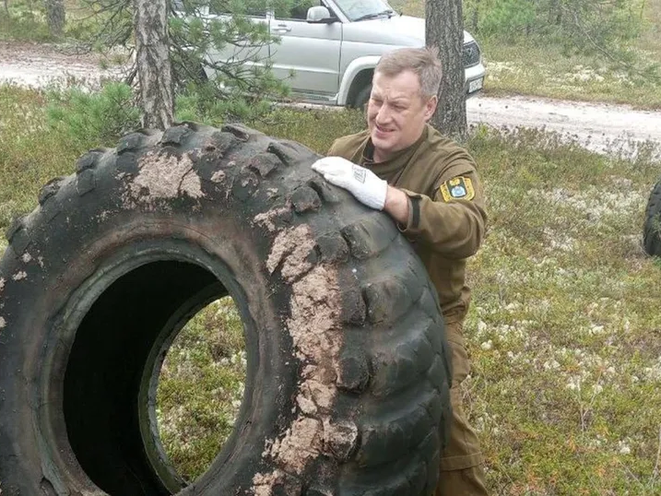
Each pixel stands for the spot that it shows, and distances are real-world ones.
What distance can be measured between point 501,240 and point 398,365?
17.9 ft

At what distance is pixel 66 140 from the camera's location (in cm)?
904

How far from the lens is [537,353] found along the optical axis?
539 centimetres

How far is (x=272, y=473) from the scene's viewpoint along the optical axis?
2.29 metres

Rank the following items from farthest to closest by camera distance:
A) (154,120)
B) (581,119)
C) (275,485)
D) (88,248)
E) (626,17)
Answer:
(626,17) → (581,119) → (154,120) → (88,248) → (275,485)

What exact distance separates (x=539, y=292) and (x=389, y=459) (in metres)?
4.37

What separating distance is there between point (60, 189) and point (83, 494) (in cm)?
114

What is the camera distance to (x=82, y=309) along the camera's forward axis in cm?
281

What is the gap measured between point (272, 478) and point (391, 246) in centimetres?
84

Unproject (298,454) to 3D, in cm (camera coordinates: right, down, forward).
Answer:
(-10, 63, 226)

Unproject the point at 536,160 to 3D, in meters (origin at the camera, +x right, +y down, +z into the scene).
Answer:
(2.74, -1.17, 10.12)

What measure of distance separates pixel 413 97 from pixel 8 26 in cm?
1957

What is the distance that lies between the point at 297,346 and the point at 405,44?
9.68m

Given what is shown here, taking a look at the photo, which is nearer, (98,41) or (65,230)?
(65,230)

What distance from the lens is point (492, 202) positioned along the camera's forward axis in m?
8.44

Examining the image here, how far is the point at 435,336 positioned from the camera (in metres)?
2.48

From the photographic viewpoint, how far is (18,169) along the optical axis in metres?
8.37

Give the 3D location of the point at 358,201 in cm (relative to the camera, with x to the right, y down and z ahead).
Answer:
(10, -16, 259)

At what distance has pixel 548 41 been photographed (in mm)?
20644

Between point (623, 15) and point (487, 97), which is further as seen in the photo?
point (623, 15)

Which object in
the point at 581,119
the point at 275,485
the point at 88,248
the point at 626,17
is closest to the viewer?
the point at 275,485

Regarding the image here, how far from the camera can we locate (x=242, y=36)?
932 cm

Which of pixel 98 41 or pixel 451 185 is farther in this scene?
pixel 98 41
